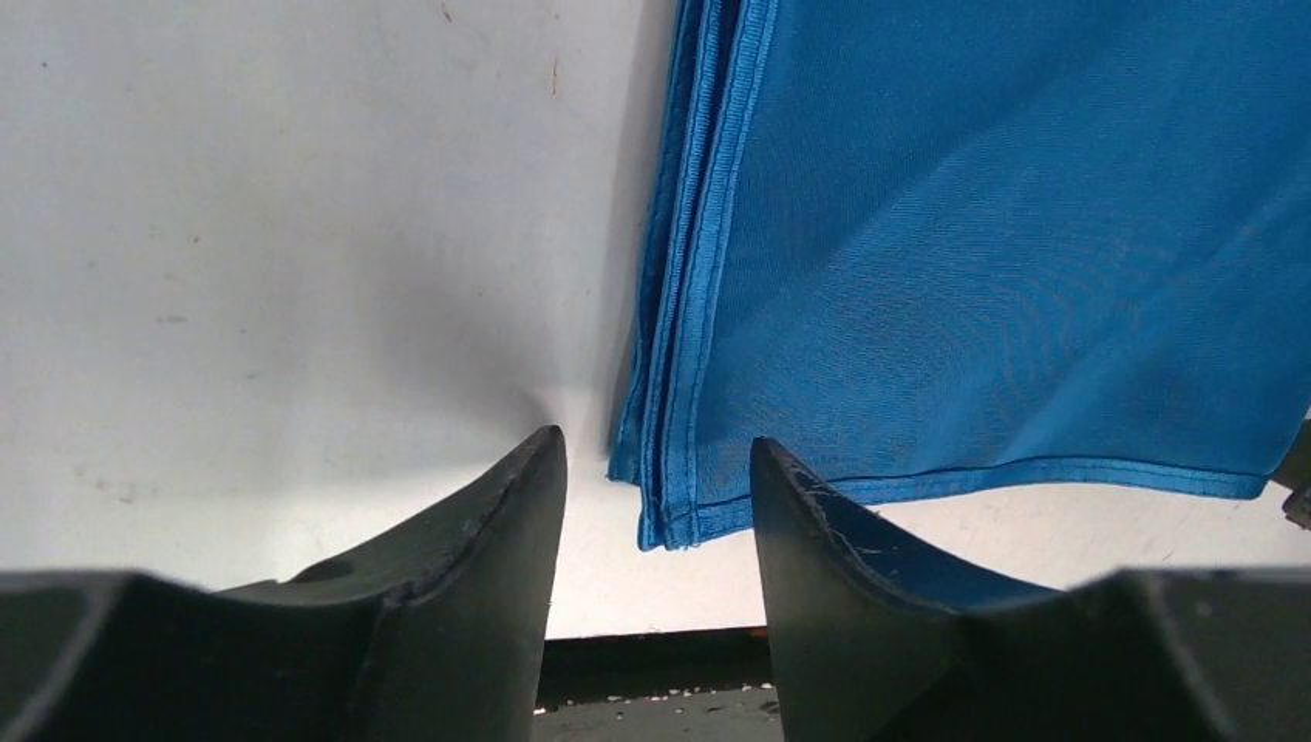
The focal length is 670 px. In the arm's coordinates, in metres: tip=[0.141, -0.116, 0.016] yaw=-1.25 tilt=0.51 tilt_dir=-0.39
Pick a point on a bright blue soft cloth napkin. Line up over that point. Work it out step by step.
Bright blue soft cloth napkin: pixel (976, 292)
Spot straight below the gripper: (644, 440)
Gap right in the picture: about 0.095 m
Gap up in the picture: about 0.022 m
Picture right, in the arm's axes = (cos(yaw), sin(yaw)) = (cos(-1.25), sin(-1.25)) = (0.315, -0.949)
Picture up, in the arm's axes = (-sin(yaw), cos(yaw)) = (0.949, 0.315)
Move = gap right * picture right + gap up * picture up = 0.095 * (0.315, -0.949) + 0.022 * (0.949, 0.315) = (0.051, -0.083) m
Goal = tip + move = (0.141, -0.116) + (0.051, -0.083) = (0.192, -0.199) m
Distance to move = sqrt(0.051^2 + (-0.083)^2) = 0.097 m
Lined up already (within 0.02 m)? 0.097 >= 0.02, so no
